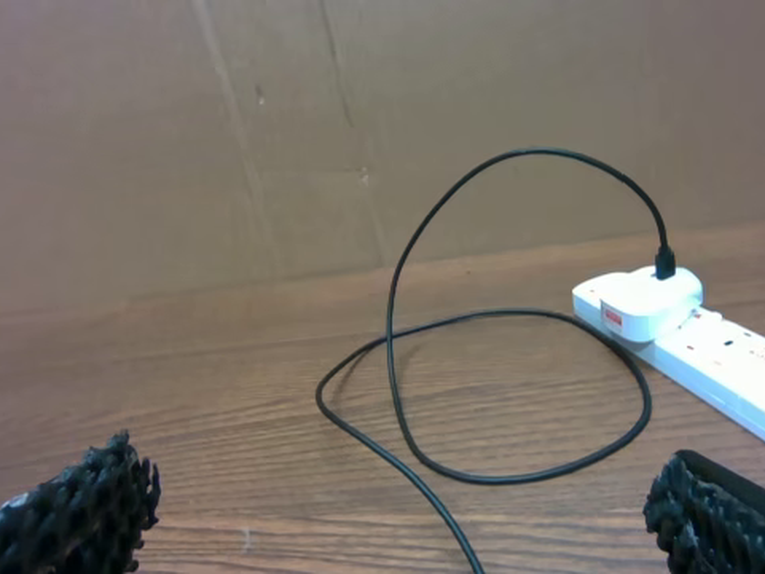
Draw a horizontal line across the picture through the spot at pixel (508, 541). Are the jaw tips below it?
no

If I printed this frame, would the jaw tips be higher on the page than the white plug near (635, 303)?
no

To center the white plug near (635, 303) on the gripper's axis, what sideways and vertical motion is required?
right: 15.7 cm and down: 9.6 cm

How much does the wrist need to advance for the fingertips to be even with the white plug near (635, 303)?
approximately 26.2 cm

